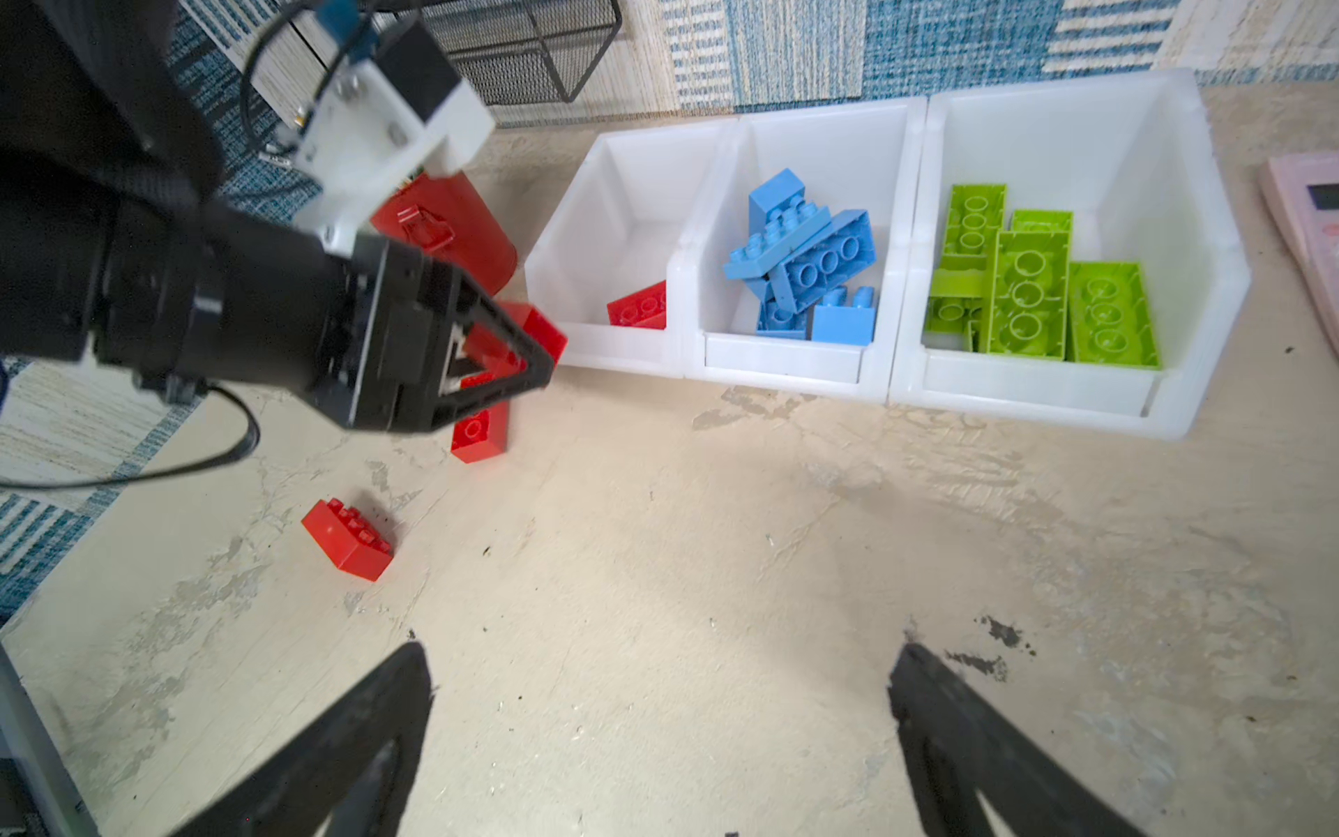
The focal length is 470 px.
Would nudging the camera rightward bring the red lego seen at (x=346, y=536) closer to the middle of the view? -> no
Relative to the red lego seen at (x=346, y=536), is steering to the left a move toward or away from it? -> toward
